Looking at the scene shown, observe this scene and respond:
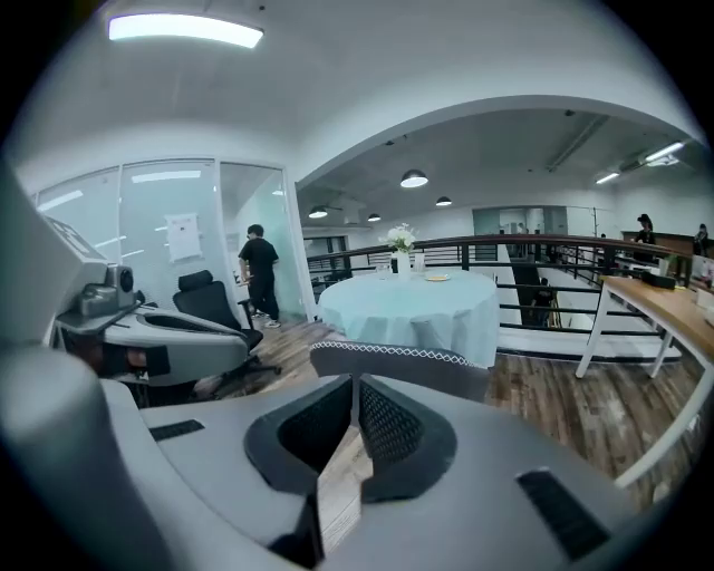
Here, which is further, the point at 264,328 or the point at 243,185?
the point at 264,328

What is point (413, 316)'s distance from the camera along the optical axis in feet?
1.697

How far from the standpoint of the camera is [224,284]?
1.502 meters

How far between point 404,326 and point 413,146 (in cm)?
432.1

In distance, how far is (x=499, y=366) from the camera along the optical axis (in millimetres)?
1011

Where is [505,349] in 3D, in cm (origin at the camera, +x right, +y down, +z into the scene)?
(124.4, 48.9, 109.4)

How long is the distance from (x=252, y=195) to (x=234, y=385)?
2135mm

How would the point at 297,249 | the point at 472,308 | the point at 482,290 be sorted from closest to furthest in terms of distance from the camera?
the point at 472,308
the point at 482,290
the point at 297,249

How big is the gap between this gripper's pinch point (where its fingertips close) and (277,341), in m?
2.194

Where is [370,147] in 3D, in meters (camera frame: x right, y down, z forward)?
(0.147, -1.564, 1.499)

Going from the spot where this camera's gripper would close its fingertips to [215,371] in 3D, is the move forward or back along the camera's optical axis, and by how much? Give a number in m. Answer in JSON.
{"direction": "back", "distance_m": 0.027}

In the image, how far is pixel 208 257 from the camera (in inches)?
53.47

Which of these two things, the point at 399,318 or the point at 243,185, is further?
the point at 243,185

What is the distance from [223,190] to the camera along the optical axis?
1.438 m

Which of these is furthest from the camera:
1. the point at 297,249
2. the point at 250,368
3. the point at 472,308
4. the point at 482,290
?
the point at 297,249

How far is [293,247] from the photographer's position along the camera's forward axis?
2.180 m

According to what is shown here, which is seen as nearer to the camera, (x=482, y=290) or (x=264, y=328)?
(x=482, y=290)

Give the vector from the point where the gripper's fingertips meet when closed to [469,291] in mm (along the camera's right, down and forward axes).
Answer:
(481, -52, 531)

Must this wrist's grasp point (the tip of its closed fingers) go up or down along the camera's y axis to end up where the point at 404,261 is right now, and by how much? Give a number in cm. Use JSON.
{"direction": "up", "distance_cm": 22.4}

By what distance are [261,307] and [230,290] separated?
2.669 ft

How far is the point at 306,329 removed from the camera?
2251 mm

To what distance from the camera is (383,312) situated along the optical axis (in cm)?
57.2

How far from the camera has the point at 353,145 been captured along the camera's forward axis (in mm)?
1460

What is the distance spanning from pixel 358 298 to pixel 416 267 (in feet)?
2.047

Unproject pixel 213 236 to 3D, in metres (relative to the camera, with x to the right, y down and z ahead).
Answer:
(-1.495, -0.567, 1.390)

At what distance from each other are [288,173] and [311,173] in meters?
0.387

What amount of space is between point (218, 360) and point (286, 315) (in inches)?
114.69
